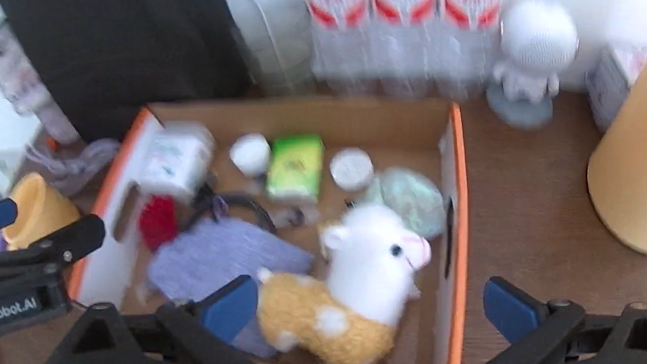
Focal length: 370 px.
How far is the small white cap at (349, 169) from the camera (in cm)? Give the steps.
True size ≈ 4.1 cm
Edge pixels: (333, 178), (370, 160)
Apparent size = sqrt((370 - 333)^2 + (178 - 160)^2) = 41 px
Distance from the camera = focal length * true size / apparent size = 370 * 4.1 / 41 = 37.0 cm
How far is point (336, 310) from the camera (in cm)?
22.7
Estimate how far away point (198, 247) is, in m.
0.28
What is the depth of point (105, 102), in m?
0.35
